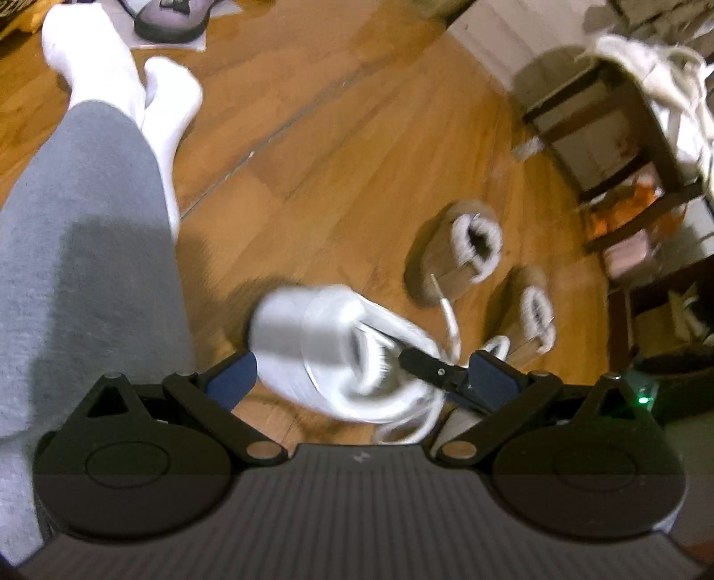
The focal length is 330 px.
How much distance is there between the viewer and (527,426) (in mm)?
66

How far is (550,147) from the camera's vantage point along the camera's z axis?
1.08m

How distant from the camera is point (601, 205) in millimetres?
1096

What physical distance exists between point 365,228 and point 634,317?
1.04 m

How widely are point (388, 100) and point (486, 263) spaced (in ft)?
1.17

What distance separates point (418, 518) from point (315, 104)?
50.8 centimetres

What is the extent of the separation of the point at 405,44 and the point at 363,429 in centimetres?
86.3

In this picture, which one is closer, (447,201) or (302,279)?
(302,279)

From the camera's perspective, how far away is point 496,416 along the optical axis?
0.226 ft

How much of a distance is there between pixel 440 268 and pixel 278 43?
45.7 cm

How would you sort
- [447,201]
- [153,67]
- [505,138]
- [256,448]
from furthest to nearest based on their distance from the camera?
[505,138] → [447,201] → [153,67] → [256,448]

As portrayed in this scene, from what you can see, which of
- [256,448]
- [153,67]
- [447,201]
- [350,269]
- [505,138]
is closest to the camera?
[256,448]

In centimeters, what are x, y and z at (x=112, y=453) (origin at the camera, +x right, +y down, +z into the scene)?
(-5.2, 3.7, 4.8)

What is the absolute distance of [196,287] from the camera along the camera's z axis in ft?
0.94

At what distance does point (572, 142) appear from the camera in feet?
3.30

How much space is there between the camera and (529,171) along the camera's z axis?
828mm

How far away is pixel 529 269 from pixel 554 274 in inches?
8.73

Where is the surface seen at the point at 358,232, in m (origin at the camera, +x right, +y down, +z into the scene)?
(-0.001, -0.056, 0.411)

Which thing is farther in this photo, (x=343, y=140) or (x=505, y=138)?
(x=505, y=138)

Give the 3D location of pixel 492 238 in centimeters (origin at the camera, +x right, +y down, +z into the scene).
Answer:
(18.1, -5.3, 42.1)

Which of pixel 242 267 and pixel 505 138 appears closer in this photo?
pixel 242 267

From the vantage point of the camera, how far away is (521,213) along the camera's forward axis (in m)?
0.70

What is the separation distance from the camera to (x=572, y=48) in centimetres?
77.7
